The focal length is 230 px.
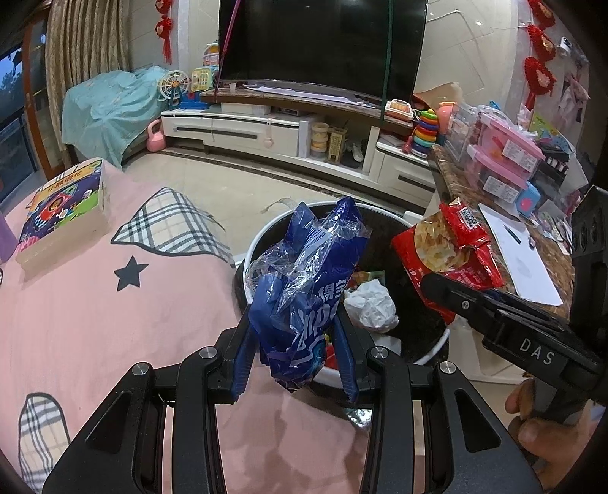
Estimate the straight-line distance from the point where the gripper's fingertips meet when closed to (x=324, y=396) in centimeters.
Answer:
8.0

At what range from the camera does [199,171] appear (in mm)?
1328

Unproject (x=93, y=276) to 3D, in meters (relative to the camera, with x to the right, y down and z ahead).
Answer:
(-0.232, 0.031, 0.200)

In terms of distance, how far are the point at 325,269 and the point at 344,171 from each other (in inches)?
45.70

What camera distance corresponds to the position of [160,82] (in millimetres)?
1198

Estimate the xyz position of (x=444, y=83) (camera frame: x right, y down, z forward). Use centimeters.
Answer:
(79.2, -87.0, 79.3)

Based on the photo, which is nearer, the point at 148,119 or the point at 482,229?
the point at 482,229

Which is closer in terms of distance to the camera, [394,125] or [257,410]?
[257,410]

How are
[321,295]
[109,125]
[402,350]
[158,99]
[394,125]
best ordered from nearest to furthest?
1. [321,295]
2. [402,350]
3. [394,125]
4. [109,125]
5. [158,99]

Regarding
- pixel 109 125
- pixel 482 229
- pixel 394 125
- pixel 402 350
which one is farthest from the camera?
pixel 109 125

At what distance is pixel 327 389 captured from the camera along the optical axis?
150 millimetres

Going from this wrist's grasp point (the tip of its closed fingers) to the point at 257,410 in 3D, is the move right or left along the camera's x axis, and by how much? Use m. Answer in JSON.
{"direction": "left", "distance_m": 0.025}

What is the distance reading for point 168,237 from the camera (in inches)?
9.69

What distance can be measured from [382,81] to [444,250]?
3.873 feet

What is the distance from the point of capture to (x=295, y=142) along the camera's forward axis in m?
1.17

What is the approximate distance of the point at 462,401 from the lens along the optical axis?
48 mm

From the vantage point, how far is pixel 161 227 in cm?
25.8

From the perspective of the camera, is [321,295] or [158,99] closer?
[321,295]

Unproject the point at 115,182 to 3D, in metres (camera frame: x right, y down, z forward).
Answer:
(-0.353, -0.136, 0.356)

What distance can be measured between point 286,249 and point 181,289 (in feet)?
0.47

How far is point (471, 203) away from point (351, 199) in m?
0.48

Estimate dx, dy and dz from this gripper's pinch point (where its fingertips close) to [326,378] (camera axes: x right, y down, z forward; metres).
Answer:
(0.023, 0.051, 0.010)

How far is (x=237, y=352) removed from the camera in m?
0.08

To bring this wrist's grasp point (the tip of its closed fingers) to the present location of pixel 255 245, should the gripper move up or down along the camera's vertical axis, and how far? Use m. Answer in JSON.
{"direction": "up", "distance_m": 0.039}

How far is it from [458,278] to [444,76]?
4.317 feet

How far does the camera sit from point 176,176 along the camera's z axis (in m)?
1.28

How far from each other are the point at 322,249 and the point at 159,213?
26.0 centimetres
